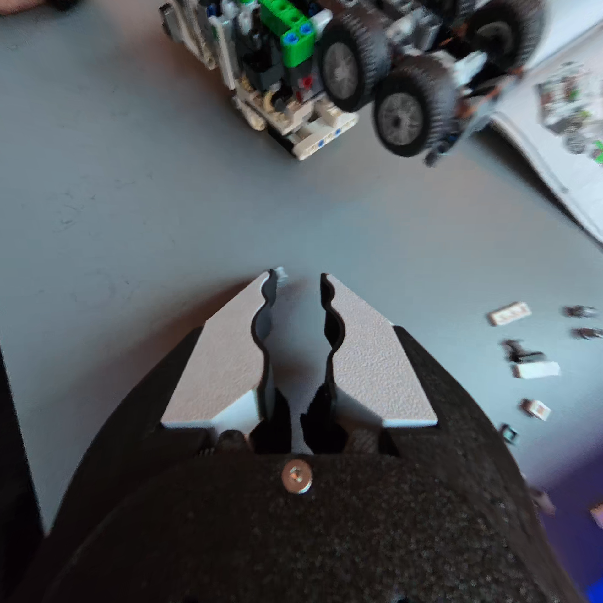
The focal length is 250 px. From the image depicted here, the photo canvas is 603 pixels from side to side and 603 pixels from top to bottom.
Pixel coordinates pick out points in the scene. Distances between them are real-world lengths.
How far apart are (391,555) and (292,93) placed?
0.200 m

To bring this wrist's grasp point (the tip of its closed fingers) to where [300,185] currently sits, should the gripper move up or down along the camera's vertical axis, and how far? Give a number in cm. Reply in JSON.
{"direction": "up", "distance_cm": 7.0}

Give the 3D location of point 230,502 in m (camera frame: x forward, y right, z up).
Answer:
(0.046, -0.013, -0.037)

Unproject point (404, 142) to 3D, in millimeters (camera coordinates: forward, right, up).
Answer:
(101, 41, 64)

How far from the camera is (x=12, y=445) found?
0.142m

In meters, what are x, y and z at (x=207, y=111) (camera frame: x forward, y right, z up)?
(0.200, -0.074, 0.150)

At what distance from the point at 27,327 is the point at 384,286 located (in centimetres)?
22.5

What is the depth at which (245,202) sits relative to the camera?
0.595 feet

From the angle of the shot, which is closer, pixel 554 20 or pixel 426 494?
pixel 426 494

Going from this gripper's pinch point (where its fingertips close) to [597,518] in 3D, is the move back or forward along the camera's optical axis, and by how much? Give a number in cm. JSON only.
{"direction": "back", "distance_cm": 1.8}

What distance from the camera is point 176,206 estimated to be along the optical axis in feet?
0.587

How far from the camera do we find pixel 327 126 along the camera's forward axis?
0.590ft

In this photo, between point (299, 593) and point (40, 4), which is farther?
point (40, 4)

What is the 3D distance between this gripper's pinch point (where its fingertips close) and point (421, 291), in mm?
82

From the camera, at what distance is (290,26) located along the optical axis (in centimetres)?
10.4

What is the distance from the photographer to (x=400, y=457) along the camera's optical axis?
0.186ft

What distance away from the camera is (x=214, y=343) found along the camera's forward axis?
8.7cm

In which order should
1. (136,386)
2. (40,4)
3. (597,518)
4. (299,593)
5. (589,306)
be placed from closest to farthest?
(299,593)
(136,386)
(597,518)
(589,306)
(40,4)

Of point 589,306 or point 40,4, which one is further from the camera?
point 40,4

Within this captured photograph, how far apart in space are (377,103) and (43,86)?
0.274 meters

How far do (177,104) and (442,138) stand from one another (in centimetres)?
20.3

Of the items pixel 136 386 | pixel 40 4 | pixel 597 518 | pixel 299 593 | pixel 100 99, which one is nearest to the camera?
pixel 299 593

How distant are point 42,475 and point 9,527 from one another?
0.029 metres

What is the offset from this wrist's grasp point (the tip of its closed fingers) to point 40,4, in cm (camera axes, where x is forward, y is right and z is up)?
(7.2, -23.0, 24.9)

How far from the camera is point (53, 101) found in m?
0.199

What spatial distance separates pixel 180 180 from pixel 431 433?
20.9cm

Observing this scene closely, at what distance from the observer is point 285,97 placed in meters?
0.149
